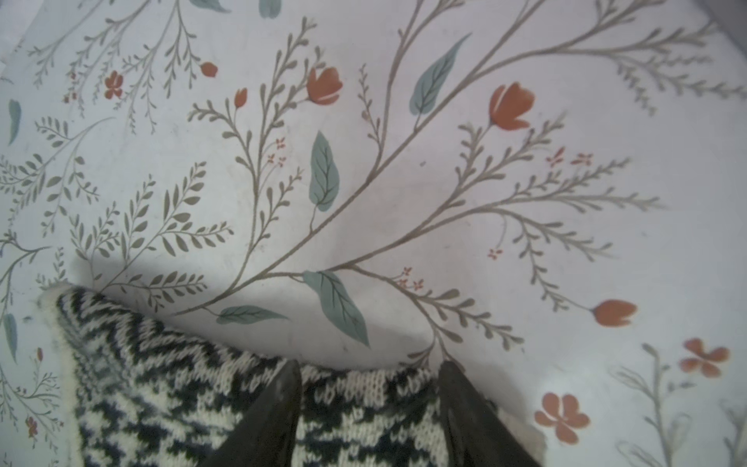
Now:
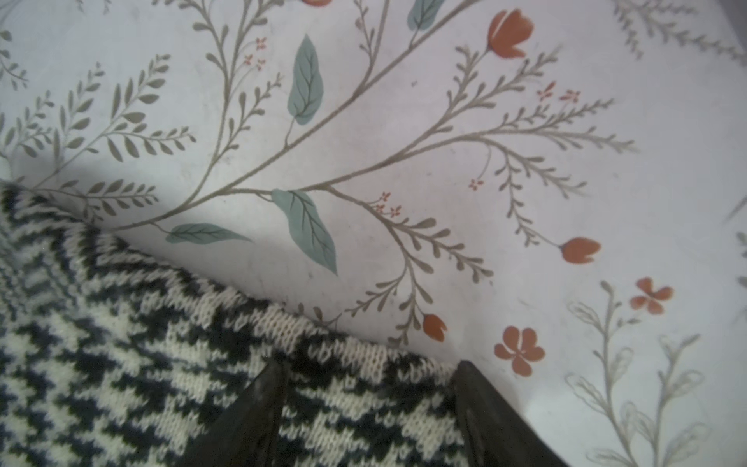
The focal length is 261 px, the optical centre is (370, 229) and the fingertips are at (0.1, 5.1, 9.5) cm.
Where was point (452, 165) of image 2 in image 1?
[469, 237]
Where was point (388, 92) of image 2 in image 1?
[399, 174]
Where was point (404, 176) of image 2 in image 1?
[423, 250]
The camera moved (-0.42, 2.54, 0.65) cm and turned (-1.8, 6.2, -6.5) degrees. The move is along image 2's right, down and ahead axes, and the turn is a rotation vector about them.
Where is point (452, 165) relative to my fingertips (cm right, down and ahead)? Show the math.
Match in image 1: (469, 237)
Lens distortion: small
Without the rotation = (469, 237) rotated by (1.8, -6.2, 6.5) degrees = (437, 238)
Shift in y = 238 - 165 = 73 px
Pixels from centre = 238 - 229 = 9 px
Depth = (focal length · move down - pixels from centre · move ahead) / shift = (261 · 2.54 - 9 · 0.65) / 73 = (662.94 - 5.85) / 73 = 657.09 / 73 = 9.0 cm
Right of the camera ≈ 2.8 cm
Down from the camera ≈ -2.0 cm
From the fingertips = (right, down, depth) - fingertips = (2.8, -2.0, 9.0) - (0.1, 5.1, 9.5) = (2.7, -7.1, -0.5) cm
Between the fingers? no
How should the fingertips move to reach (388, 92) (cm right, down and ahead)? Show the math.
Match in image 1: (399, 174)
Lens distortion: small
Without the rotation = (399, 174) rotated by (1.8, -6.2, 6.5) degrees = (377, 168)
Shift in y = 168 - 92 = 76 px
Pixels from centre = 168 - 229 = -61 px
Depth = (focal length · move down - pixels from centre · move ahead) / shift = (261 · 2.54 - (-61) · 0.65) / 76 = (662.94 - (-39.65)) / 76 = 702.59 / 76 = 9.2 cm
Right of the camera ≈ 0.7 cm
Down from the camera ≈ -4.5 cm
From the fingertips = (right, down, depth) - fingertips = (0.7, -4.5, 9.2) - (0.1, 5.1, 9.5) = (0.6, -9.6, -0.3) cm
Between the fingers? no
